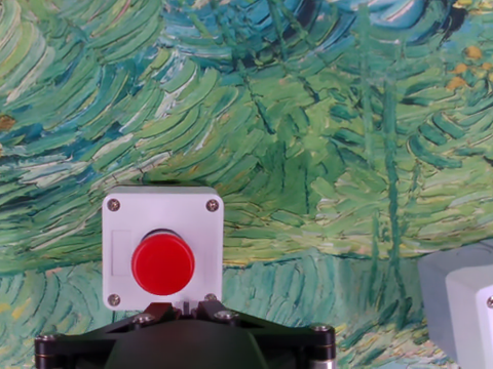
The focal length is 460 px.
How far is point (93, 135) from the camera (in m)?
0.279
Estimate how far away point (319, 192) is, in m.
0.291
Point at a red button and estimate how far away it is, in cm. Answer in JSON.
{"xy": [161, 260], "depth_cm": 21.6}
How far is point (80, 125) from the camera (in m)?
0.278
